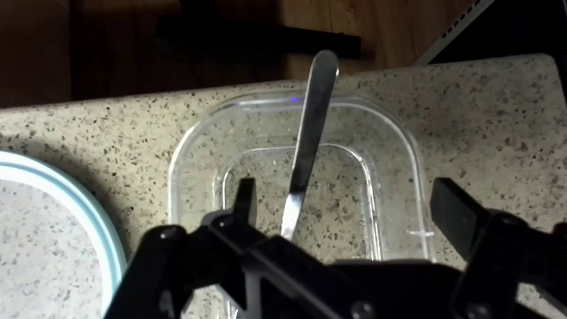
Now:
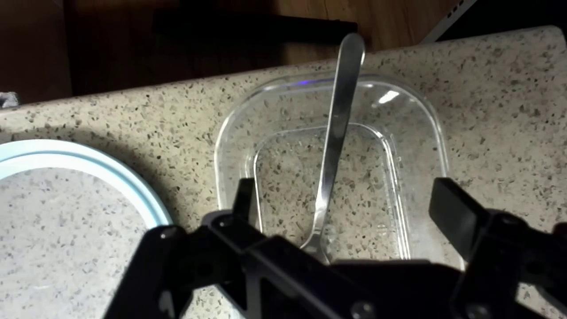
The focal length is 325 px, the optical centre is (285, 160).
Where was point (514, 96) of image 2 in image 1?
[500, 128]
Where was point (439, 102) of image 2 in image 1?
[418, 130]
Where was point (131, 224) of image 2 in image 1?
[78, 245]
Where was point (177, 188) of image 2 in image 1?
[131, 208]
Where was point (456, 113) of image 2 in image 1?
[436, 142]
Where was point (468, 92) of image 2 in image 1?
[450, 121]
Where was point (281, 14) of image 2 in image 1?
[285, 24]
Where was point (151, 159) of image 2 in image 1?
[105, 176]
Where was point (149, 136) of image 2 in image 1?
[106, 151]
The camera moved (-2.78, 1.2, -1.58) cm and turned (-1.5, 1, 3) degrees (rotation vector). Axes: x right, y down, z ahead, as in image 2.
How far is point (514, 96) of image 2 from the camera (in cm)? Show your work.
Match in image 1: (500, 128)
Lens distortion: small
With the camera's turn undone = (500, 128) rotated by (1.5, -1, -3) degrees = (490, 109)
Disparity in x = 490 - 514 = -24 px
Pixels from centre = 490 - 285 = 205 px
Depth = (focal length * move right - pixels from centre * move ahead) / disparity = (325 * (-2.78) - 205 * (-1.58)) / (-24) = (-903.5 - (-323.9)) / (-24) = -579.6 / (-24) = 24.2 cm
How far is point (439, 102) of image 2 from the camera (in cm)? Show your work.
Match in image 1: (418, 130)
Lens distortion: small
With the camera's turn undone = (418, 130) rotated by (1.5, -1, -3) degrees = (410, 115)
Disparity in x = 410 - 439 = -29 px
Pixels from centre = 410 - 285 = 125 px
Depth = (focal length * move right - pixels from centre * move ahead) / disparity = (325 * (-2.78) - 125 * (-1.58)) / (-29) = (-903.5 - (-197.5)) / (-29) = -706 / (-29) = 24.3 cm
